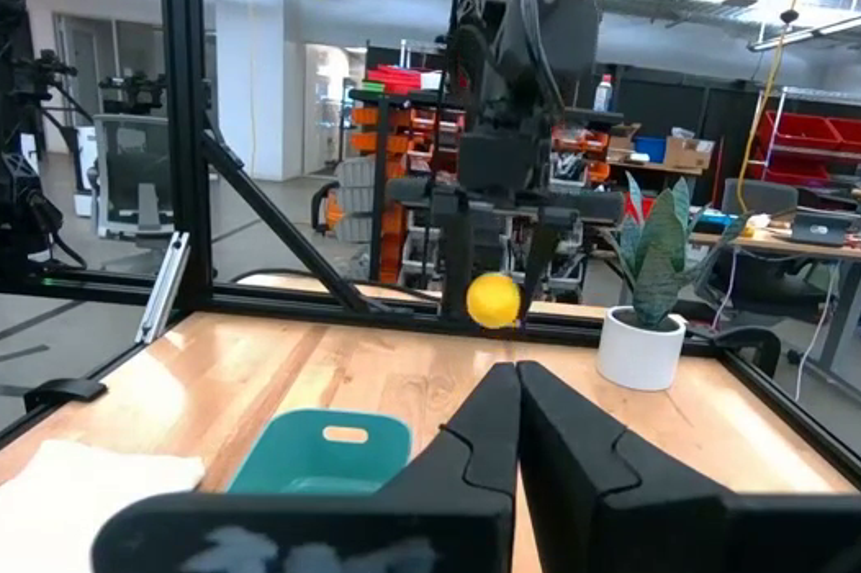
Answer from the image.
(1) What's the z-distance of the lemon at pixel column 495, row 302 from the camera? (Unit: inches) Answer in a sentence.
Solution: The z-distance from the camera to the lemon at pixel column 495, row 302 is 15.7 inches.
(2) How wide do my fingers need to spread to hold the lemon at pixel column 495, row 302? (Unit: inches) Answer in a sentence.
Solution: The real width of the lemon at pixel column 495, row 302 is roughly 1.6 inches.
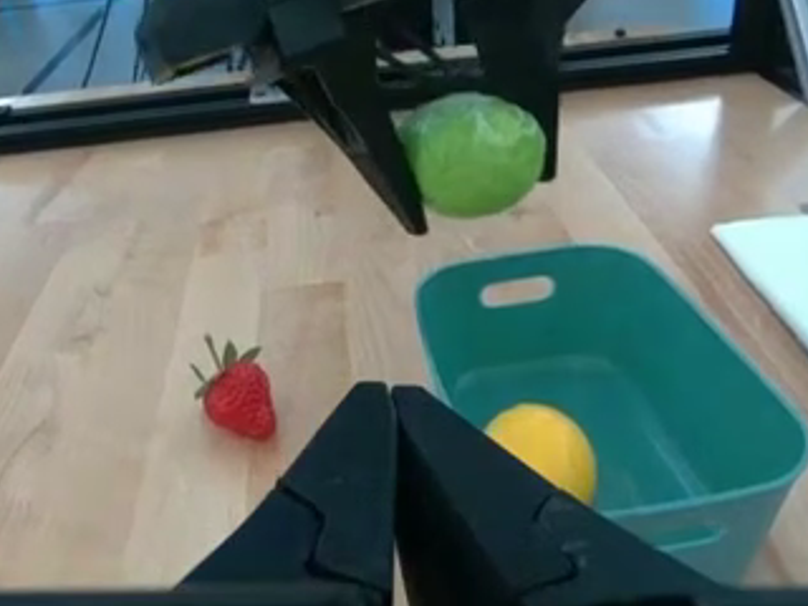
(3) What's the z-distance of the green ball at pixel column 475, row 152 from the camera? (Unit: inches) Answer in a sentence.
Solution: The z-distance from the camera to the green ball at pixel column 475, row 152 is 10.4 inches.
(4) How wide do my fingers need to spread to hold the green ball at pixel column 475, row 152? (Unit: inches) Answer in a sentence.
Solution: The real width of the green ball at pixel column 475, row 152 is roughly 1.8 inches.
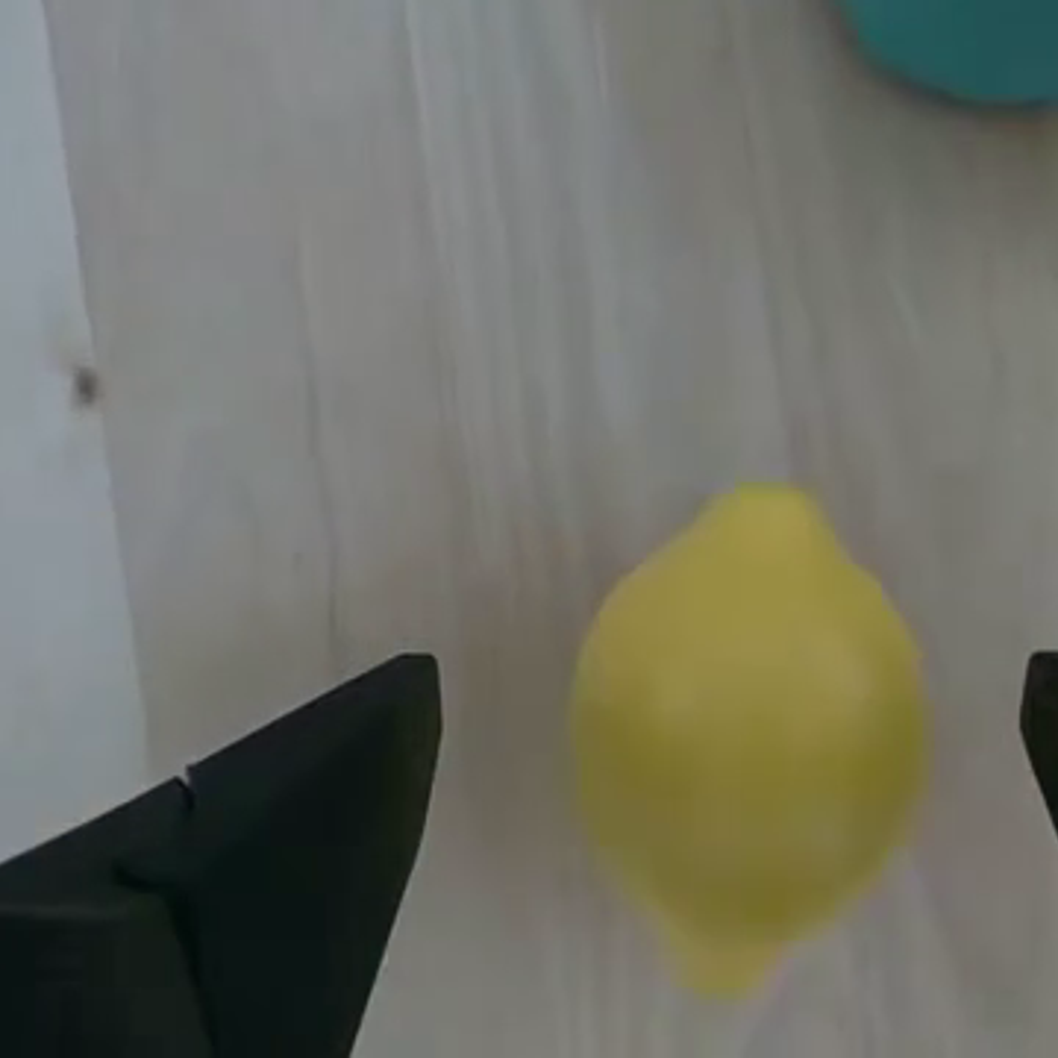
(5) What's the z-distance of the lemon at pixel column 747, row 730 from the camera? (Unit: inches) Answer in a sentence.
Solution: The z-distance from the camera to the lemon at pixel column 747, row 730 is 3.9 inches.
